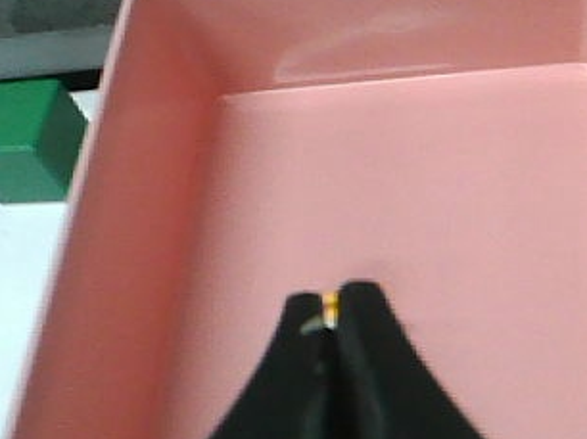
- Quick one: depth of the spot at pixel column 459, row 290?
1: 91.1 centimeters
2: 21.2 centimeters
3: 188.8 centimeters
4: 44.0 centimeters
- 4
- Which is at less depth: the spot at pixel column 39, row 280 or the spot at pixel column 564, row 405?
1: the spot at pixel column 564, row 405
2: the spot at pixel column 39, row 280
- 1
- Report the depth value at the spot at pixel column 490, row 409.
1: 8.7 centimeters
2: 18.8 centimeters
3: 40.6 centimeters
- 3
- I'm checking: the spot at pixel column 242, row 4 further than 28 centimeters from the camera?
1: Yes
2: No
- 1
